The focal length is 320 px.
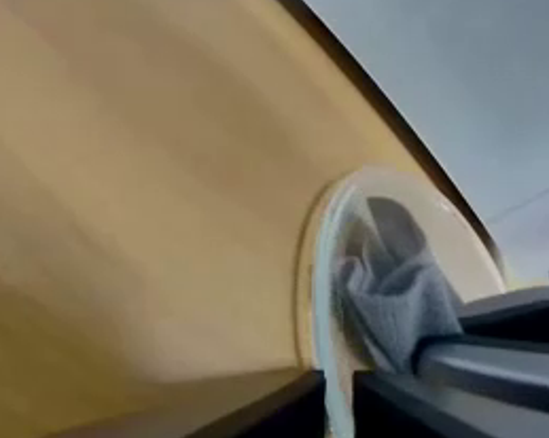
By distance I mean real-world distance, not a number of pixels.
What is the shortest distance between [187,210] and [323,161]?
3.84 inches

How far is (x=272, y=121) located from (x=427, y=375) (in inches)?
5.83

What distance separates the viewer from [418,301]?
0.388 feet

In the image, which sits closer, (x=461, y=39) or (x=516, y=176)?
(x=461, y=39)

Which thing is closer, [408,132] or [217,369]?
[217,369]

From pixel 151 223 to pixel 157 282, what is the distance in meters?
0.02

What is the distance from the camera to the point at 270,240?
134 mm

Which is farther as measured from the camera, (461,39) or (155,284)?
(461,39)

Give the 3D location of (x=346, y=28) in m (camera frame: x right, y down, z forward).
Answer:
(0.058, -0.169, 0.252)

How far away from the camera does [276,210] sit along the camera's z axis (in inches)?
5.69

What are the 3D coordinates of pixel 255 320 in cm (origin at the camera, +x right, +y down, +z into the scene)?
(-0.7, 3.7, 11.3)

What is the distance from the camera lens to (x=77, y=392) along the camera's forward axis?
71mm

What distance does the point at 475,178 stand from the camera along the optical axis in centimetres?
26.8

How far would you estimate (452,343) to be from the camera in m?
0.11

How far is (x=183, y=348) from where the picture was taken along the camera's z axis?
94 millimetres

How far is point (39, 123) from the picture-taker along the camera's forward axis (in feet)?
0.31

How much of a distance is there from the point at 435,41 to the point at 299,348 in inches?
10.03

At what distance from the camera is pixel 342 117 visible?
0.23 metres

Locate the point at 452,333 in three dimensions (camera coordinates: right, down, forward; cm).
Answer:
(7.3, 4.9, 11.6)

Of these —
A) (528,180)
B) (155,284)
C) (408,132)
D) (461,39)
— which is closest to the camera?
(155,284)

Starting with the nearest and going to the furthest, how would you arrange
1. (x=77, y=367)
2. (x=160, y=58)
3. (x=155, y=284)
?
(x=77, y=367)
(x=155, y=284)
(x=160, y=58)

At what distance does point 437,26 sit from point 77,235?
0.914 ft

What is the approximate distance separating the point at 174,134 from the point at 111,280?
0.212 feet
